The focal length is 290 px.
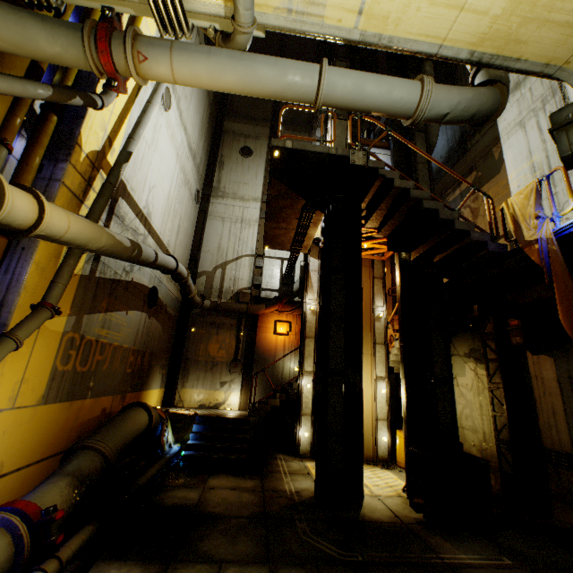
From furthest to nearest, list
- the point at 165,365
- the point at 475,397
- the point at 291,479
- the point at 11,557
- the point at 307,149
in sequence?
the point at 165,365 > the point at 475,397 > the point at 291,479 > the point at 307,149 > the point at 11,557

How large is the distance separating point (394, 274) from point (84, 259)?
14296mm

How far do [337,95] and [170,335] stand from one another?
12.0 metres

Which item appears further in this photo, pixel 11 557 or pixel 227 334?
pixel 227 334

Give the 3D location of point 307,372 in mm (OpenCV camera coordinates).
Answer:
(853, 3501, 11609)

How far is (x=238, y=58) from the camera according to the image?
381 cm

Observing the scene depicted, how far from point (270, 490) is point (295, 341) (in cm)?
760

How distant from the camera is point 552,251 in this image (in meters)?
5.57

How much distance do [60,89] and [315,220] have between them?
7.32m

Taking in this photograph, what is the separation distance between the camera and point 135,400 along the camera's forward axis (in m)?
9.91

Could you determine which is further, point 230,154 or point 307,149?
point 230,154

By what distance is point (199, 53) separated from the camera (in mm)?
3770

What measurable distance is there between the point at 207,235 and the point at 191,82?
12.1 metres

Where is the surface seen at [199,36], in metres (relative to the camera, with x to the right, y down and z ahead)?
(-3.91, -11.22, 12.84)

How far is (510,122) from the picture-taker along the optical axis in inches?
377

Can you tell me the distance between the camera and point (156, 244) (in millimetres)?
10328

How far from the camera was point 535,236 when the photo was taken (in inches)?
238

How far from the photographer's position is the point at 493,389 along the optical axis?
8.48m

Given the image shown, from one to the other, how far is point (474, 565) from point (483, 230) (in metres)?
6.74

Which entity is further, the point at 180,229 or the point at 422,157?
the point at 180,229

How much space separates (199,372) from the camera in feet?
44.7

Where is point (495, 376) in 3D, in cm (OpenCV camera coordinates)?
(621, 267, 852)

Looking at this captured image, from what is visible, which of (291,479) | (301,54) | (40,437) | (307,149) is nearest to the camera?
(40,437)
